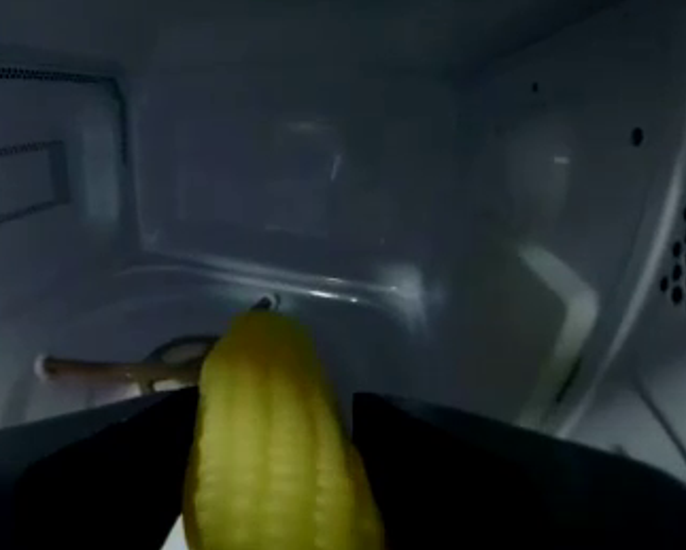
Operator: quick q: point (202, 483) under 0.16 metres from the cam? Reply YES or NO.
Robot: YES
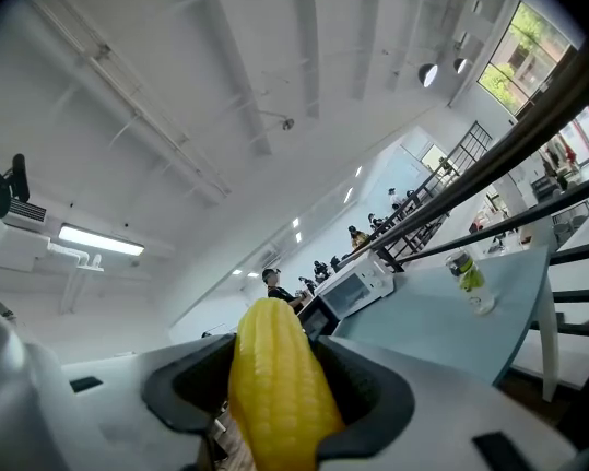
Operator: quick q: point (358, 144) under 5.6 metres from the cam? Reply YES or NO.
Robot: YES
